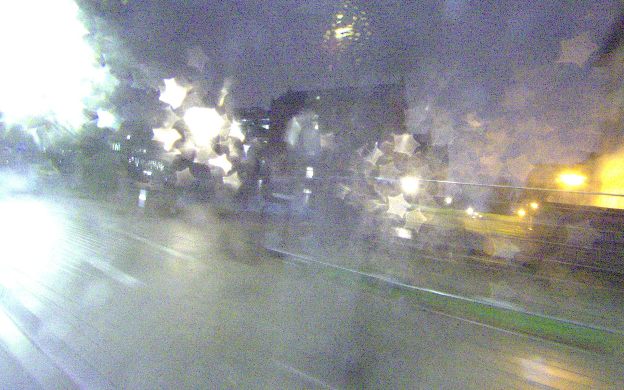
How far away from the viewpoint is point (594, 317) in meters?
5.30

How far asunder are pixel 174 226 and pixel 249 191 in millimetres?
47179

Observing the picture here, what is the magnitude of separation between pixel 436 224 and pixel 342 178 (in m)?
12.2

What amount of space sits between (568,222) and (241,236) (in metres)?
11.5

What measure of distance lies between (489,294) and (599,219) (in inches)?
299

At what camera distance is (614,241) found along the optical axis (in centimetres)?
1045

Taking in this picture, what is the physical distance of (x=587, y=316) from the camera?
5267mm

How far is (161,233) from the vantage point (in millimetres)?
10070

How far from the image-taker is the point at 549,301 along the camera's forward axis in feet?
20.0

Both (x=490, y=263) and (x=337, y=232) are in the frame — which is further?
(x=490, y=263)

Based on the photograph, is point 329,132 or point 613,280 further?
point 613,280

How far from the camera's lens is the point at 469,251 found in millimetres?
12984

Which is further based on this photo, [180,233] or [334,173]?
[180,233]

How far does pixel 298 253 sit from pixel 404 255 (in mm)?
3628

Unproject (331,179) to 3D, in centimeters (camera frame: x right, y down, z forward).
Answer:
(13, -16, 218)

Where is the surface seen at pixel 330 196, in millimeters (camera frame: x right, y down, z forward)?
(112, -47, 2157)

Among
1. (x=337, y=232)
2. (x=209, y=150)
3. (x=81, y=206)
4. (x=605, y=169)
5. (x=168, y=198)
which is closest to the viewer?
(x=337, y=232)

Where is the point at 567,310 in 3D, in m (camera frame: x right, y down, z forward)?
(4.37, 1.77, 5.53)

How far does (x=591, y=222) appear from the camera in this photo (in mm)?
10712

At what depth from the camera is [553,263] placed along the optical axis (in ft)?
36.6

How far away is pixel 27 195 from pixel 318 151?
37.7 m

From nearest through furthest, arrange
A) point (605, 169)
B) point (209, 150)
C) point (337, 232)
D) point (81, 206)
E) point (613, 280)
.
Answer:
point (337, 232) < point (613, 280) < point (81, 206) < point (605, 169) < point (209, 150)

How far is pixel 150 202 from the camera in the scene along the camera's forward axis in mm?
22806
